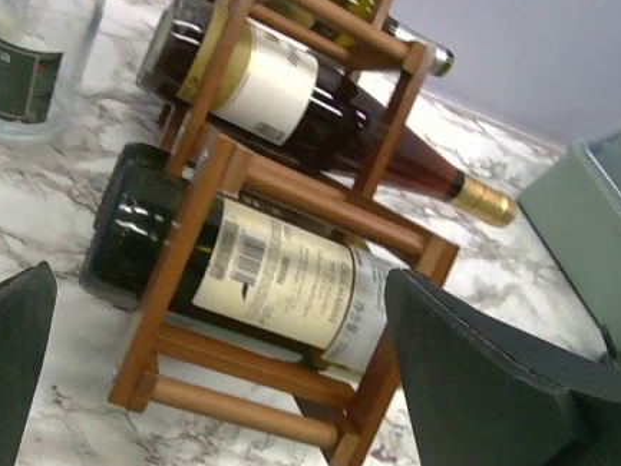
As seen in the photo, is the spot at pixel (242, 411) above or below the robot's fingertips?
Below.
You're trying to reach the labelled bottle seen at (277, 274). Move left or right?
Right.
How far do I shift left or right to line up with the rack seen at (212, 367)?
0.8 cm left.
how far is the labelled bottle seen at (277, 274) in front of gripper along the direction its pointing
7.5 cm.
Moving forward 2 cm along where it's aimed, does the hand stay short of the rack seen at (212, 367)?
Yep.
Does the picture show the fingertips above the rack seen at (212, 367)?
Yep.
